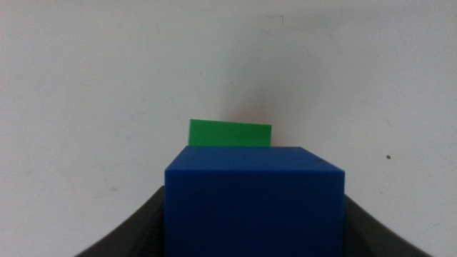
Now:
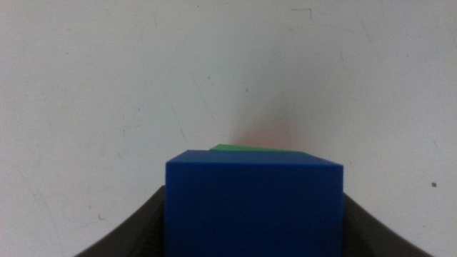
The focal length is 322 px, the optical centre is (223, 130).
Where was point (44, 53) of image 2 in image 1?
[67, 56]
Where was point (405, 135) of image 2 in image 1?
[363, 117]
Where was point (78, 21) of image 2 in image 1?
[93, 30]
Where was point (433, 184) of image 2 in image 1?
[388, 157]
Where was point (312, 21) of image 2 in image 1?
[284, 25]
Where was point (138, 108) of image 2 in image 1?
[143, 99]
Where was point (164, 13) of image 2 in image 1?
[163, 22]
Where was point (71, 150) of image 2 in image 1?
[90, 135]
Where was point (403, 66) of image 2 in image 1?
[360, 60]
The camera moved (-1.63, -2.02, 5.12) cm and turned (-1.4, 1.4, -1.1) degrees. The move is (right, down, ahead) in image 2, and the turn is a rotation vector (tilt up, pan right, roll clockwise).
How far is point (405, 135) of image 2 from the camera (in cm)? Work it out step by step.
Match in image 1: (363, 117)
Lens distortion: small
Without the rotation = (363, 117) rotated by (1.4, -1.4, 1.1) degrees = (354, 112)
Parallax in x = 354 - 405 = -51 px
Pixels from centre = 354 - 223 = 131 px
Depth = (focal length * move right - pixels from centre * move ahead) / parallax = (322 * (-1.63) - 131 * 5.12) / (-51) = (-524.86 - 670.72) / (-51) = -1195.58 / (-51) = 23.4 cm
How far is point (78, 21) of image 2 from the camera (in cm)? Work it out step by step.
Match in image 1: (93, 30)
Lens distortion: small
Without the rotation = (93, 30) rotated by (1.4, -1.4, 1.1) degrees = (85, 18)
Parallax in x = 85 - 78 = 7 px, too small to triangulate
Depth ~ 24.3 cm
